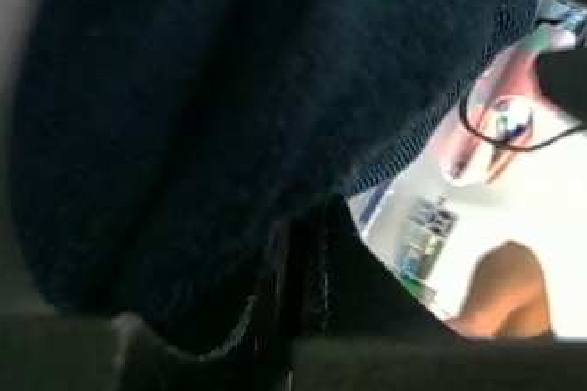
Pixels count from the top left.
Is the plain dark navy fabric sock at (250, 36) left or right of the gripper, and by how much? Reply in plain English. 0.4 centimetres to the left to line up with the plain dark navy fabric sock at (250, 36).
